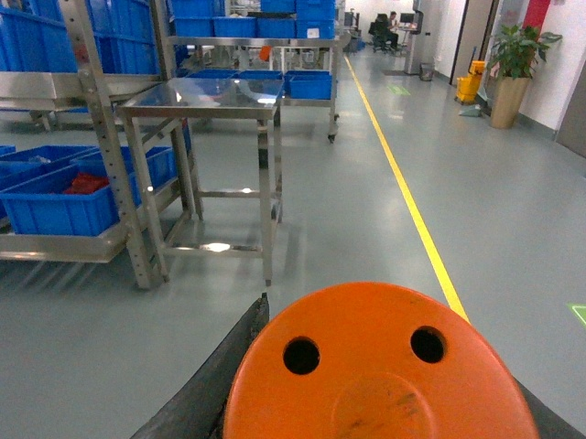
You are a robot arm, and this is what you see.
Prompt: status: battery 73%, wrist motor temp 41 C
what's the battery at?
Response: 73%

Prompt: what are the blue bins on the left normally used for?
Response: They're normally used for storing and carrying parts or other items.

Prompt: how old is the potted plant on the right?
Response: Can't tell the plant's age from a photo.

Prompt: Does the orange cap at <380, 367> appear closer to the camera than the spot at <121, 20> in this picture? Return a boolean.
Response: True

Prompt: Compute the depth of the spot at <210, 422> in camera coordinates. No need to be exact.
Response: About 71 millimetres.

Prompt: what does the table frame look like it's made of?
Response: Metal, by the look of it

